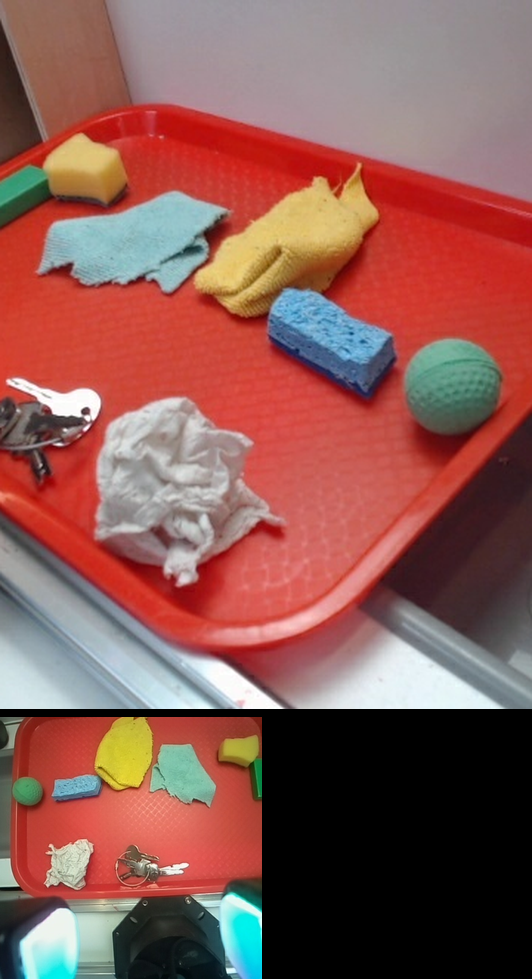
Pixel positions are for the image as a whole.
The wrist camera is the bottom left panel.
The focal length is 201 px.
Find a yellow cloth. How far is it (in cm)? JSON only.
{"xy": [125, 751], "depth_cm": 29.0}
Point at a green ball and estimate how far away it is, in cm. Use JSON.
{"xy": [28, 791], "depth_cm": 26.2}
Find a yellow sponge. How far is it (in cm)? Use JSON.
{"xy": [238, 751], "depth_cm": 27.8}
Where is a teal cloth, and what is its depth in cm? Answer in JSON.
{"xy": [183, 772], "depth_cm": 29.1}
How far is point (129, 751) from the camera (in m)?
0.29
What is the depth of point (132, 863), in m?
0.28
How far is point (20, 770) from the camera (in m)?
0.29
